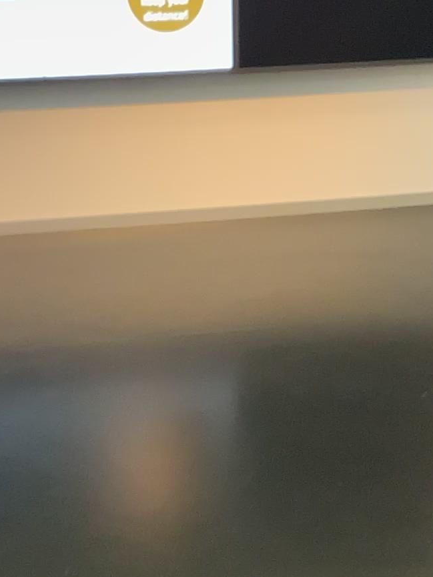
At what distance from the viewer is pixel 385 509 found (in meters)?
3.04

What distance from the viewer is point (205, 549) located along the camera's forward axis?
112 inches

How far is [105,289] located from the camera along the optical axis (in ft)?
16.2

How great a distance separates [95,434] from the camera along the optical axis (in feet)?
11.6

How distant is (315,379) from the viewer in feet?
13.0

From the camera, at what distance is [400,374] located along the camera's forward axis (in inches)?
157

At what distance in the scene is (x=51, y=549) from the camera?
2.84m
